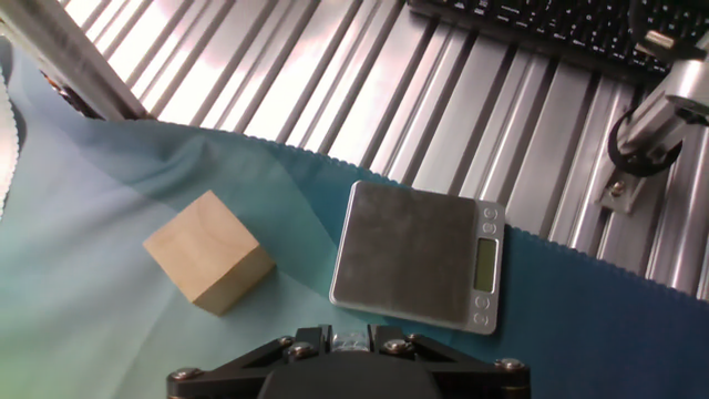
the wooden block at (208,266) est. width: 0.059m.
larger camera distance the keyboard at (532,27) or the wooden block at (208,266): The keyboard.
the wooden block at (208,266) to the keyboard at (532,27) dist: 0.348m.
